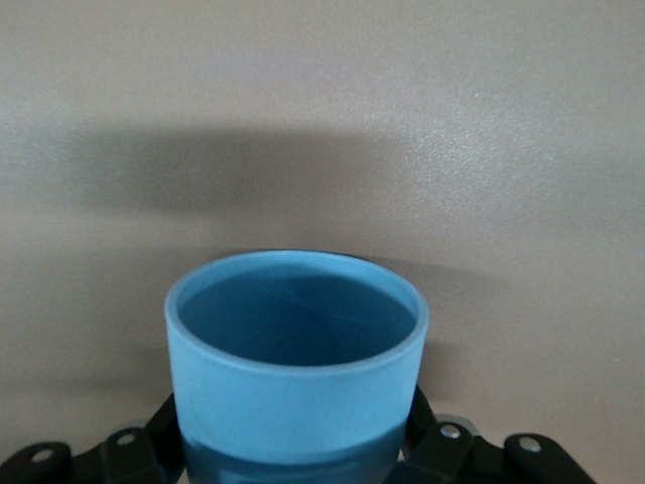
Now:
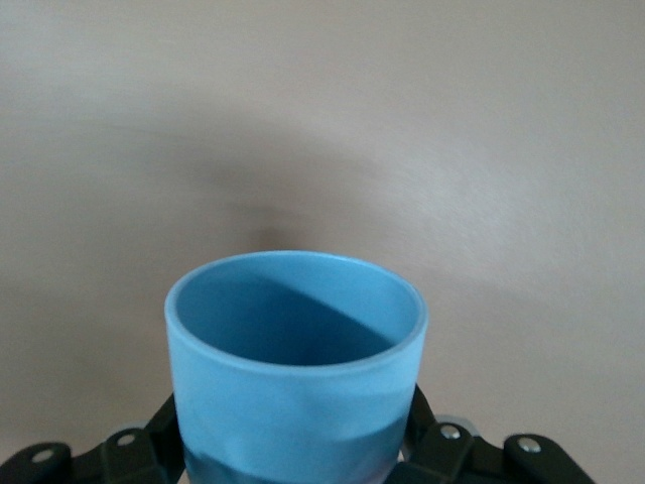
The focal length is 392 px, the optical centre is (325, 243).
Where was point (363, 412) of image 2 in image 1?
moved
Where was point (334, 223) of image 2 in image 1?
[197, 107]
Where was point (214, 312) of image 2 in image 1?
moved
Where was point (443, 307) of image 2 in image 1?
[423, 191]
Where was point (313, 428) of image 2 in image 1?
moved
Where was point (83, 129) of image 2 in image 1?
out of view
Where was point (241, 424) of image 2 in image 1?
moved
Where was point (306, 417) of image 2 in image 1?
moved
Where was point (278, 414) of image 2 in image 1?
moved
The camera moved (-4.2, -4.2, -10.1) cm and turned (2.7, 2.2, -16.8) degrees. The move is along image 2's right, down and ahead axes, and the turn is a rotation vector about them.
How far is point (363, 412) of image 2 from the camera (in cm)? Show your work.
Same point in image 1: it moved, so can't triangulate
Depth ~ 9.8 cm
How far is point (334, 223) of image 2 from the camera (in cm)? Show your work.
Same point in image 1: (197, 107)
Lens distortion: small
Without the rotation = (197, 107) rotated by (-2.7, -2.2, 16.8) degrees = (225, 93)
Parallax in y = 93 - 223 = -130 px
Pixels from centre = 93 - 243 = -150 px
Depth = (focal length * move down - pixels from centre * move ahead) / parallax = (392 * (-4.2) - (-150) * (-10.1)) / (-130) = (-1646.4 - 1515) / (-130) = -3161.4 / (-130) = 24.3 cm
